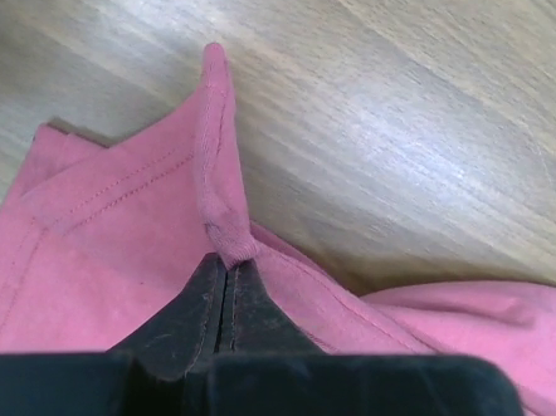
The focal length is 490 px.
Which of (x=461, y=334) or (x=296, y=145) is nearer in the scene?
(x=296, y=145)

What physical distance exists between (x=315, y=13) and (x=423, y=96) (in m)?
0.056

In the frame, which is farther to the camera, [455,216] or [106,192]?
[455,216]

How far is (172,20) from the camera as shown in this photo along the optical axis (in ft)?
0.593

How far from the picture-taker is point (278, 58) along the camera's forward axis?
0.626 ft

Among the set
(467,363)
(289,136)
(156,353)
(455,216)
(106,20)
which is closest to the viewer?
(467,363)

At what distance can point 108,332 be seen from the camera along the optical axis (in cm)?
20.6

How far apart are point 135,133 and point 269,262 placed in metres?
0.074

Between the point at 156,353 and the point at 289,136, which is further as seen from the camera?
the point at 289,136

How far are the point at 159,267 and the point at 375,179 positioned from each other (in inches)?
3.84

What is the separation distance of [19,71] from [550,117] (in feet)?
0.708

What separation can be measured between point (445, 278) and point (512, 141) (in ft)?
0.219

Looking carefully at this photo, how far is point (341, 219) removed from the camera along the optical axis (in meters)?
0.213

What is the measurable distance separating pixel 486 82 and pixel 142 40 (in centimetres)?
13.9

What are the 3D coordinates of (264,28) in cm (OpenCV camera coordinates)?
(-0.5, -6.8, 18.7)

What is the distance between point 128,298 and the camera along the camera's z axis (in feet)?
0.669

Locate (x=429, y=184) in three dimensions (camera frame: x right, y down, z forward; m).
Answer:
(0.065, -0.010, 0.215)

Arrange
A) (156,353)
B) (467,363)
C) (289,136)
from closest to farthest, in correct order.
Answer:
1. (467,363)
2. (156,353)
3. (289,136)

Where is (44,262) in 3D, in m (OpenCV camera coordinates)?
(-0.095, 0.022, 0.195)

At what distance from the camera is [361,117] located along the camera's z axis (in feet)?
0.664

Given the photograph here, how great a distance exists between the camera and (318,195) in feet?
0.684

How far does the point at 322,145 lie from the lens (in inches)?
7.99

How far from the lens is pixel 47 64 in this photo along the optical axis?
0.178 metres
